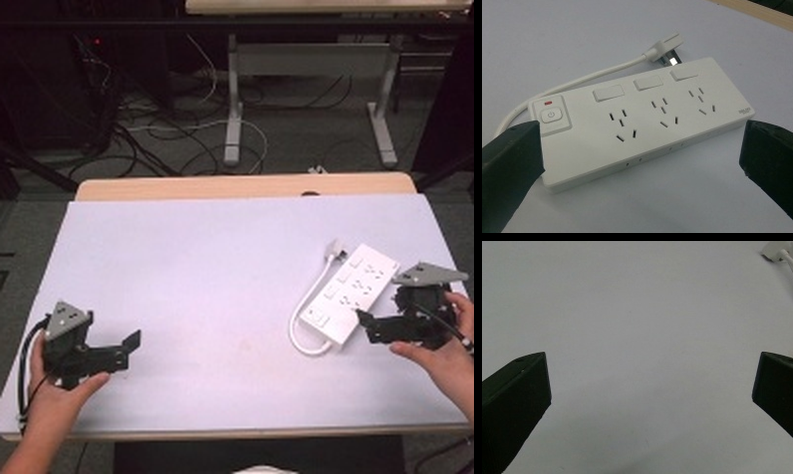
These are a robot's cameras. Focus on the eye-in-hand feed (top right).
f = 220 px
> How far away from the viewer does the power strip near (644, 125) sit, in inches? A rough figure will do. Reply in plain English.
It's about 8 inches away.
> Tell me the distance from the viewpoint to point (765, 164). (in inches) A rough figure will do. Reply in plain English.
It's roughly 3 inches from the lens.
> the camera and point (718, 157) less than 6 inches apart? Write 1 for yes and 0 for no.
0
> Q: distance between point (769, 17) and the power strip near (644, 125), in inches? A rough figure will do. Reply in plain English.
Straight line: 14 inches.
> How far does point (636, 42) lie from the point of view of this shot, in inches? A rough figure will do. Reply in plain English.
It's 12 inches away.
